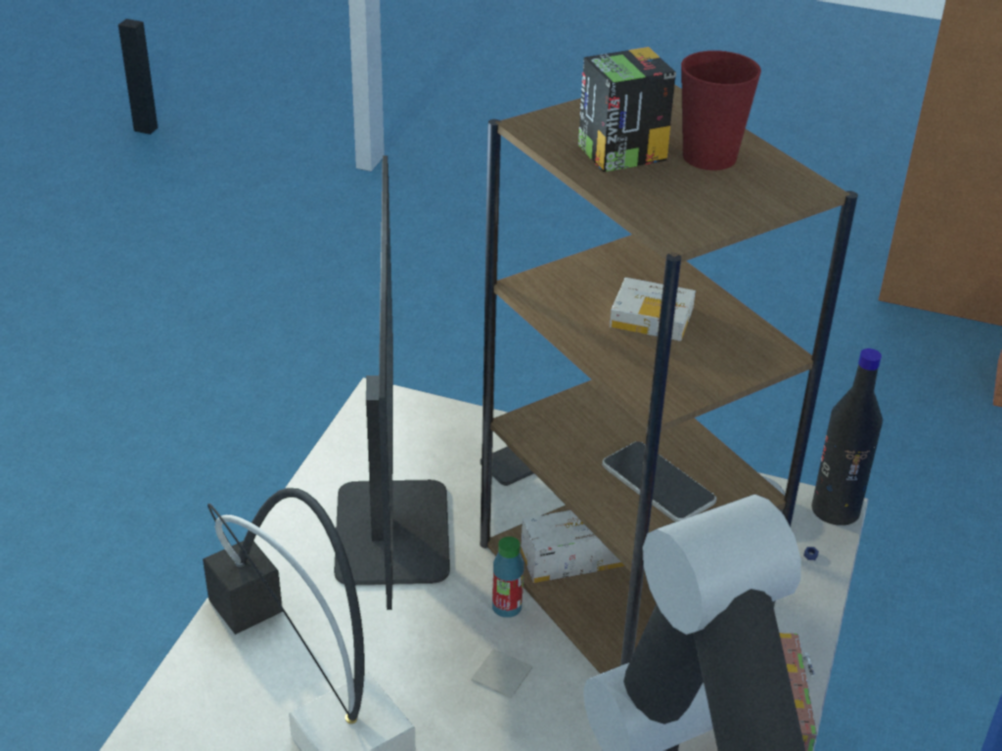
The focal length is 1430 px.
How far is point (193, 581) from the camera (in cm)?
334.3
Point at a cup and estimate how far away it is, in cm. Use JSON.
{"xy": [715, 106], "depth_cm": 157.2}
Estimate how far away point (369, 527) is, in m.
2.15
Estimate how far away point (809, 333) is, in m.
4.19
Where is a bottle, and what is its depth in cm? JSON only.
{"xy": [508, 578], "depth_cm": 198.0}
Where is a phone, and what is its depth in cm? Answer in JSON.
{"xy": [669, 483], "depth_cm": 188.8}
